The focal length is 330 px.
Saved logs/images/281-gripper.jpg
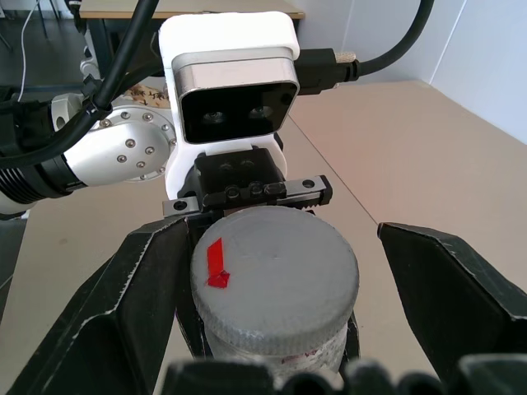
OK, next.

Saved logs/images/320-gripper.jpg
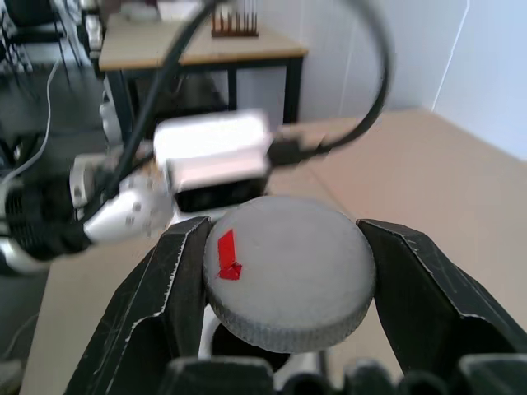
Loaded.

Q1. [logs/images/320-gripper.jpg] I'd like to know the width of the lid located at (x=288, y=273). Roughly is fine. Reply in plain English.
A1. About 45 mm across.

